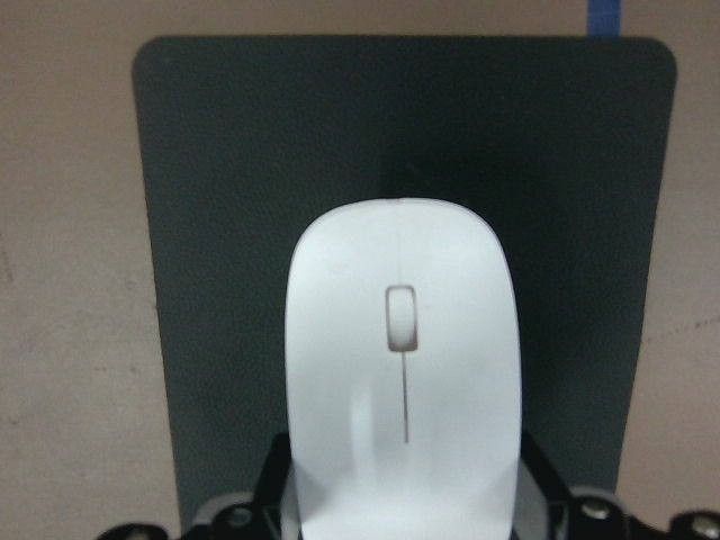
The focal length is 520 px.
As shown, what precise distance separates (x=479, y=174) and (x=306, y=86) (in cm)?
5.9

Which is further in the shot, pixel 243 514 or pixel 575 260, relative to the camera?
pixel 575 260

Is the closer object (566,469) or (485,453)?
(485,453)

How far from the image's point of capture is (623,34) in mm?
152

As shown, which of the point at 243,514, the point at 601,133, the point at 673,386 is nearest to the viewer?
the point at 243,514

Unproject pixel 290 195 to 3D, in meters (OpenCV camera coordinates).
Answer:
(-0.022, -0.023, 0.163)

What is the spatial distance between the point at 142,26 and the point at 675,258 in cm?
17.9

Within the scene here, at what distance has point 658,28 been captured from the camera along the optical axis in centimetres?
15.2

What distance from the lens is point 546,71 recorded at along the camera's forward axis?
0.15 m

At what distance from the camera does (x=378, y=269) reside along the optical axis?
0.13 meters

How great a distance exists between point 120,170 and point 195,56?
0.136ft

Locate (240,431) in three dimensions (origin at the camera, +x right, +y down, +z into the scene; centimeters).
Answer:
(-4.3, 5.7, 18.4)

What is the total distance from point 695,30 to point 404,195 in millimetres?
97

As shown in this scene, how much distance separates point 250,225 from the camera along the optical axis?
0.541 feet

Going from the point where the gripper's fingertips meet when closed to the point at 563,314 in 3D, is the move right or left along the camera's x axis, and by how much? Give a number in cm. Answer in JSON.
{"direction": "right", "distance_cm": 5.5}

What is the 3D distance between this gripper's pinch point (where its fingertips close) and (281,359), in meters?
0.05

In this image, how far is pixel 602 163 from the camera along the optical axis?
0.16m

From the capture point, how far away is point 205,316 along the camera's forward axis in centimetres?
17.3

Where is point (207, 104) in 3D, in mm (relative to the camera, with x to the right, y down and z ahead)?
(-46, -49, 156)

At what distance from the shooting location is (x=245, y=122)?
6.18 inches

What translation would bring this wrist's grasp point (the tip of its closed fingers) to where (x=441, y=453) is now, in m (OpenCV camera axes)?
(0.008, -0.011, -0.027)

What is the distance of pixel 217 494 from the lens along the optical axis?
0.625 ft

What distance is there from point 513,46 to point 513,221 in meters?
0.05

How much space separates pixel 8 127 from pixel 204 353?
91mm

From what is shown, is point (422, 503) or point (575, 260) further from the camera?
point (575, 260)

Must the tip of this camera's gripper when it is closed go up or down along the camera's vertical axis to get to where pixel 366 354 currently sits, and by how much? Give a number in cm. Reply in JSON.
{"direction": "up", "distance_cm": 3.7}

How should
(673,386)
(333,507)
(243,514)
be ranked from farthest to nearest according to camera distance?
(673,386)
(333,507)
(243,514)
